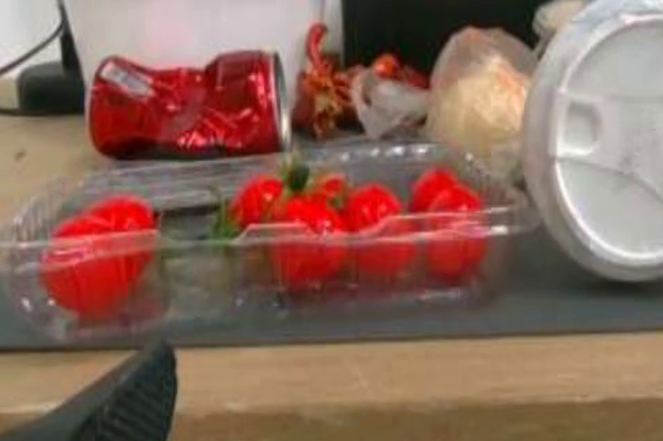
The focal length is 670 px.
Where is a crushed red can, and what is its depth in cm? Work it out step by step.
Pixel: (187, 103)
Edge pixels: (89, 110), (280, 102)
Size in the image = √((280 - 89)² + (110 - 102)²) = 191 px
True size ≈ 12.4 cm
Distance from the camera = focal length × true size / size in the image = 670 × 12.4 / 191 = 43.5 cm
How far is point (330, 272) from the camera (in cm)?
23.7
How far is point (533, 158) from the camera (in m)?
0.256
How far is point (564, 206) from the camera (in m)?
0.249
